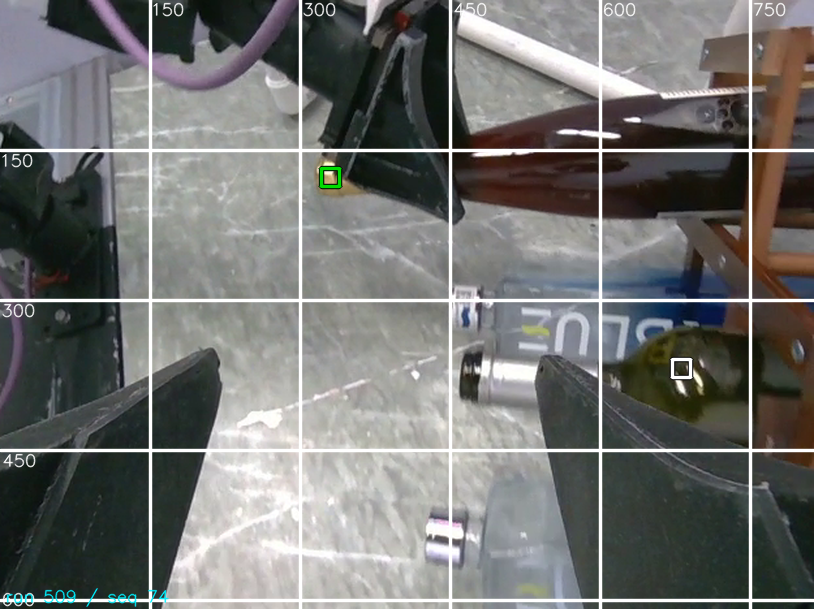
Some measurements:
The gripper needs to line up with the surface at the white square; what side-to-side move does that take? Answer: 13.9 cm right
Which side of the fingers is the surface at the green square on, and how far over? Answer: 4.1 cm left
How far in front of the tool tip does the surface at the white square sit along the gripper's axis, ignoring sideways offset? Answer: 6.2 cm
